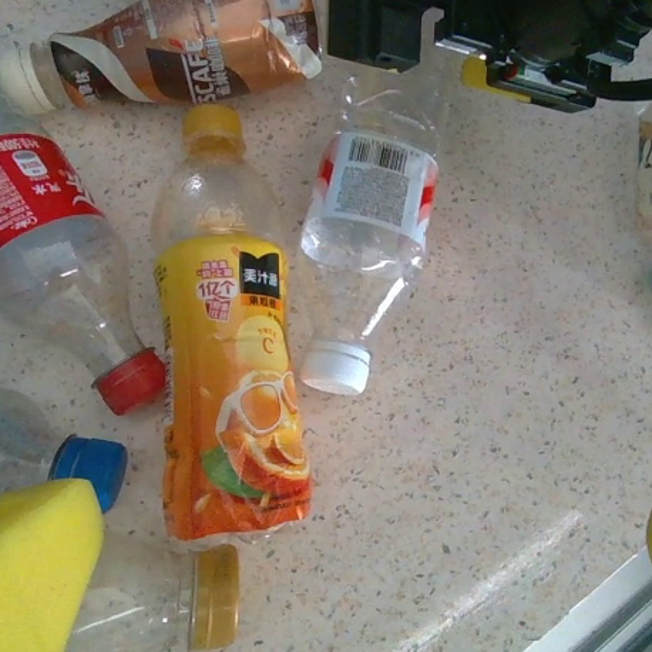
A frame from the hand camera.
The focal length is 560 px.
Is the orange-labelled bottle at column 234, row 382 left or right of the robot hand? Use a full sentence.
To line up with the orange-labelled bottle at column 234, row 382, the gripper must shift left.
If the hand keeps moving straight where it points, how far until the fingertips are level with the orange-labelled bottle at column 234, row 382? No need to be exact. Use a full sentence.
The forward distance from the fingertips along the gripper's pointing direction to the orange-labelled bottle at column 234, row 382 is 12 centimeters.
